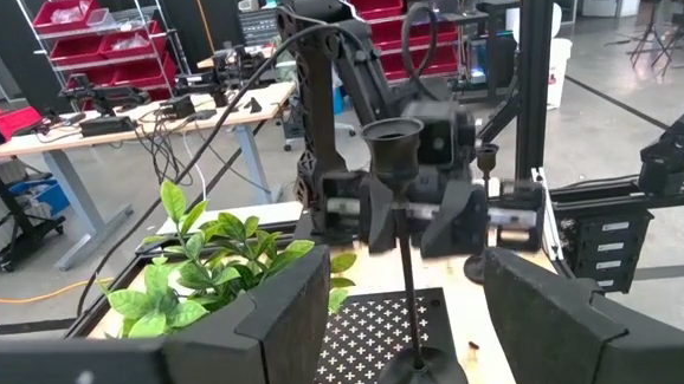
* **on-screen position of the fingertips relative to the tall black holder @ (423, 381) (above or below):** above
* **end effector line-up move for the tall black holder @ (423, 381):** 2.4 cm to the right, 15.9 cm down
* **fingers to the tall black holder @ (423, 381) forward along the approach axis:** 11.5 cm
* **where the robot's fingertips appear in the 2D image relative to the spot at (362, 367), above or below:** above
